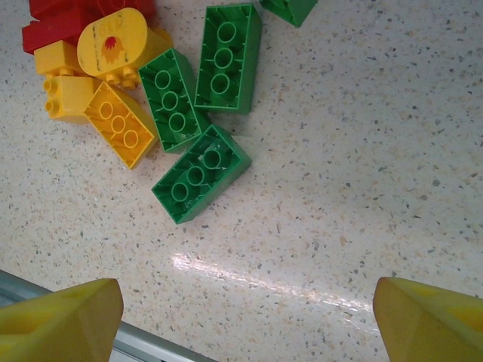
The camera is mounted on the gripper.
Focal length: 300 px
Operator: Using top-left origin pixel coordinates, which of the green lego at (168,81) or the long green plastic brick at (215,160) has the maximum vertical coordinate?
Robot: the long green plastic brick
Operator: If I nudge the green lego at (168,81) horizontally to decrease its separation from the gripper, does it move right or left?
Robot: right
